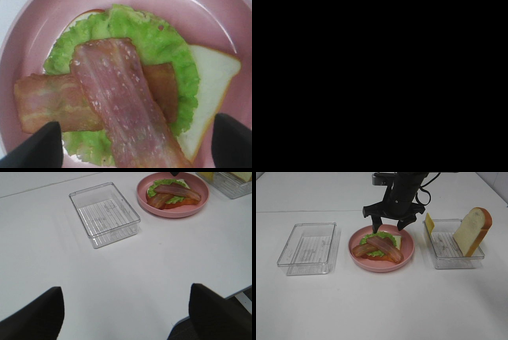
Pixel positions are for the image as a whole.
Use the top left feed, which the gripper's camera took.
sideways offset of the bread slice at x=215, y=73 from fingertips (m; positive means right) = 0.059
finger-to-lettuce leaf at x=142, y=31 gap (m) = 0.084
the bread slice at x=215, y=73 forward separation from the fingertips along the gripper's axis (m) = 0.065
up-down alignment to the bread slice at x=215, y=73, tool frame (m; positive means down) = -0.005
